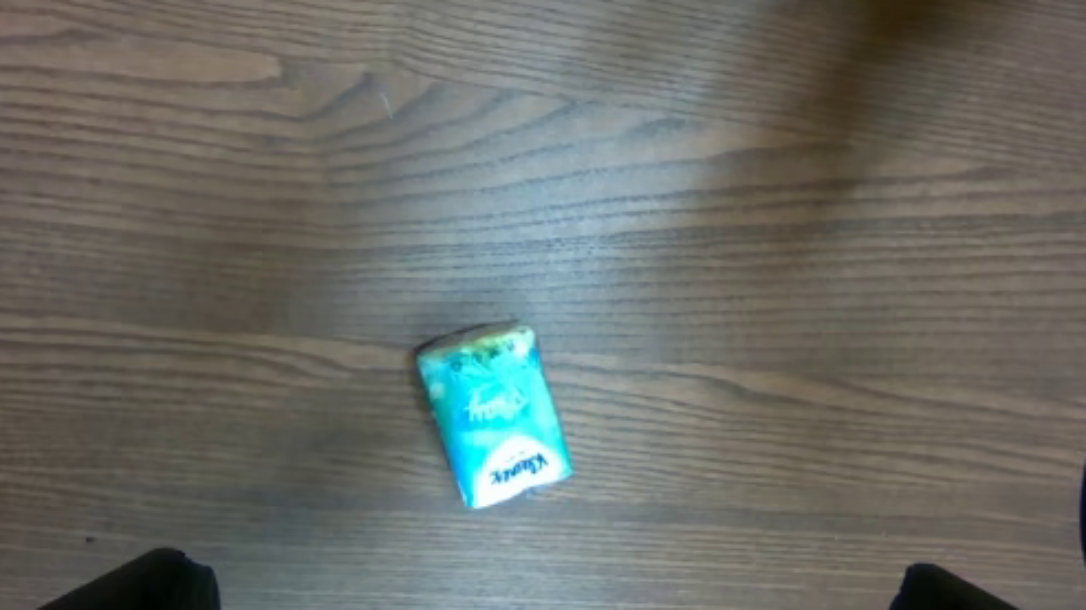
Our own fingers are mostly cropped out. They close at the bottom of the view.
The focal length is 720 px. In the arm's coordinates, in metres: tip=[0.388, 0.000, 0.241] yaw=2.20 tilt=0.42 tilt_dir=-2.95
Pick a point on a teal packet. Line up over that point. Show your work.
Teal packet: pixel (483, 373)
Where the gripper would land: (450, 382)
Error right in the picture ≈ 0.014 m
Error up in the picture ≈ 0.004 m
Picture right, in the arm's axes = (cos(yaw), sin(yaw)) = (cos(2.20), sin(2.20)) = (-0.589, 0.808)
Picture up, in the arm's axes = (-sin(yaw), cos(yaw)) = (-0.808, -0.589)
Move = error right × picture right + error up × picture up = 0.014 × (-0.589, 0.808) + 0.004 × (-0.808, -0.589) = (-0.011, 0.009) m
Goal = tip + move = (0.388, 0.000) + (-0.011, 0.009) = (0.377, 0.009) m
Length of the move = √((-0.011)² + 0.009²) = 0.014 m
Lined up before the move (within 0.02 m)? 0.014 < 0.02, so yes
